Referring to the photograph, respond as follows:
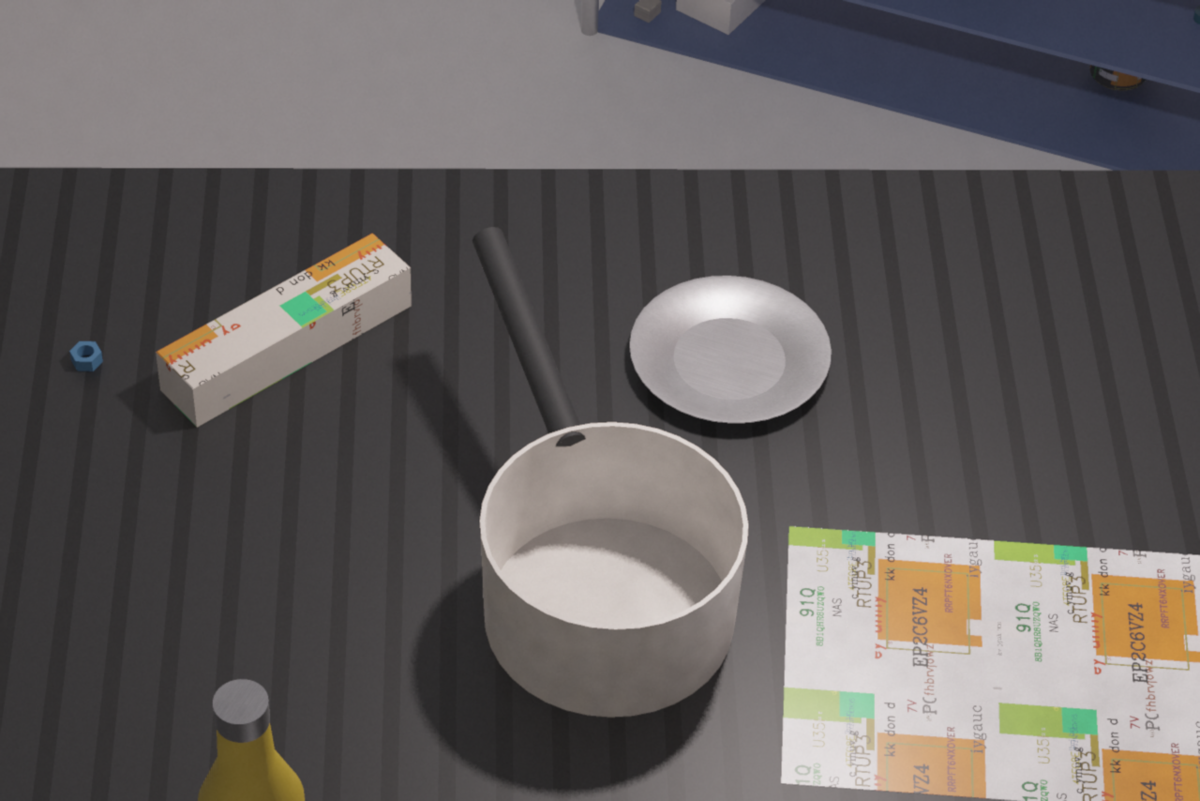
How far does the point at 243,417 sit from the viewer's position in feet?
6.574

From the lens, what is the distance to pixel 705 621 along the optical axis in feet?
5.912

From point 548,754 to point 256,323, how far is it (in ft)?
1.293

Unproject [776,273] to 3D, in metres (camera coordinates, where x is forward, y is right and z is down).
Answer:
(2.114, 0.130, -0.093)

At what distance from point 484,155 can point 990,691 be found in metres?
1.484

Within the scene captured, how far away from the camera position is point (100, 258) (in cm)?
210.4

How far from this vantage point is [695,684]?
185.0 centimetres

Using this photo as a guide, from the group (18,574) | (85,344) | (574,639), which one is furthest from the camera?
(85,344)

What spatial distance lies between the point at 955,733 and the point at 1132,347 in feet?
1.237

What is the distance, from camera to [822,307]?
6.864 feet

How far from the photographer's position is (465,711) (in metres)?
1.841

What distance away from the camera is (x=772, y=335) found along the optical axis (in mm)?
2066

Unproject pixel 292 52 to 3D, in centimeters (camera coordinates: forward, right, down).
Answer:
(332.9, -35.5, -40.2)

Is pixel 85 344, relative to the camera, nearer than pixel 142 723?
No

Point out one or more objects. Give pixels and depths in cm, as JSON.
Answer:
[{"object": "box", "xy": [283, 329], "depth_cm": 200.6}, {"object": "pot", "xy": [603, 545], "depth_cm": 193.1}]

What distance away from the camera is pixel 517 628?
5.945ft

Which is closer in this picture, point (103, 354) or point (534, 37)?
point (103, 354)

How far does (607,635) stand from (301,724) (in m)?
0.211
